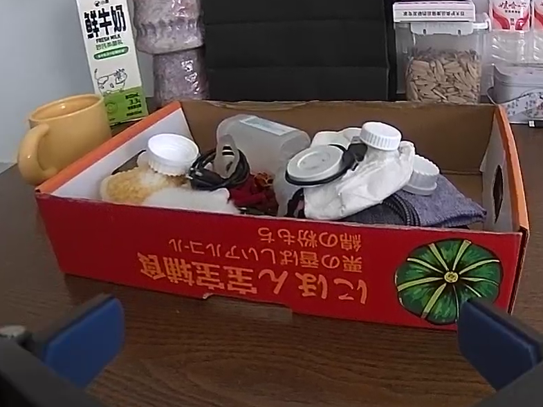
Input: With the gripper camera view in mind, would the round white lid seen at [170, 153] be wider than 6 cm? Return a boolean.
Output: false
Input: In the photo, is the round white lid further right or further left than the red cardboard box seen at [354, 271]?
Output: left
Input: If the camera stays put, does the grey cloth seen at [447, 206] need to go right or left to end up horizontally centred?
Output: left
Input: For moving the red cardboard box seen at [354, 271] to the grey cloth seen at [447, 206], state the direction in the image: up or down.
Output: up
